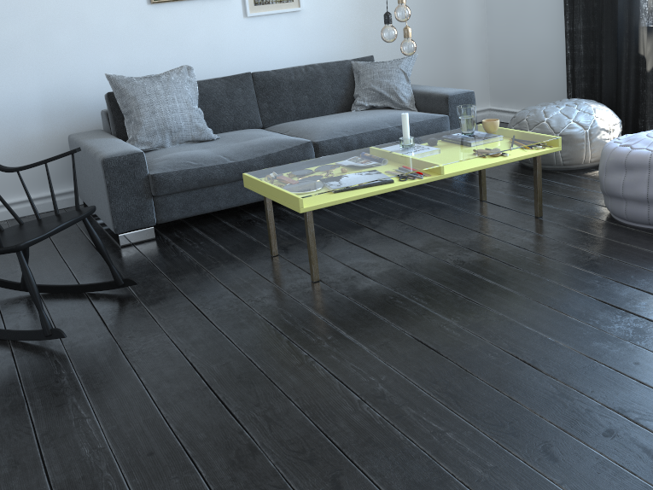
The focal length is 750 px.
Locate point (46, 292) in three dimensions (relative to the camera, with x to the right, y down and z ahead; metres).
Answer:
(-1.25, 0.21, 3.37)

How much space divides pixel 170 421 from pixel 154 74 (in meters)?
2.77

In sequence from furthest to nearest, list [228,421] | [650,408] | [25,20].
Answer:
[25,20]
[228,421]
[650,408]

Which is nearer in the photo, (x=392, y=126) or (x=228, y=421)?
(x=228, y=421)

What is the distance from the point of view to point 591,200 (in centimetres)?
389

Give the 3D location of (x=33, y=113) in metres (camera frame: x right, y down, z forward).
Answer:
(-1.81, -0.81, 4.61)

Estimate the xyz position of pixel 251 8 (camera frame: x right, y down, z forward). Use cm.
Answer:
(-52, -163, 508)

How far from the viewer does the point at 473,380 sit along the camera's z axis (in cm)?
231

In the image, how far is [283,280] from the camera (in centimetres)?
324

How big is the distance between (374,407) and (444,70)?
14.0ft

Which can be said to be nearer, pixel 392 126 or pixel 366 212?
pixel 366 212

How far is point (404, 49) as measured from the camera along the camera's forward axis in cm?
333

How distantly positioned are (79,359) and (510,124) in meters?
3.06

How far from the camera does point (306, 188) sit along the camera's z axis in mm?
11066

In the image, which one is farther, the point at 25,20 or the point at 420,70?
the point at 420,70

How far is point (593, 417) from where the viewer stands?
2.06m

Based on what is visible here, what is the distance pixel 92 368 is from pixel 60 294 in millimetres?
824

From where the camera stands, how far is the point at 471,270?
3.14m

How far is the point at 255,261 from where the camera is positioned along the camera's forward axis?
11.5 feet

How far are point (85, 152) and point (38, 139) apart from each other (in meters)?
0.75

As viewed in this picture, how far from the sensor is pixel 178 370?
2.56 meters

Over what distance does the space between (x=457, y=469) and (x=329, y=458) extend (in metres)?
0.33

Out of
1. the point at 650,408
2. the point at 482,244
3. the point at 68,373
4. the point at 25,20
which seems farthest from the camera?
the point at 25,20
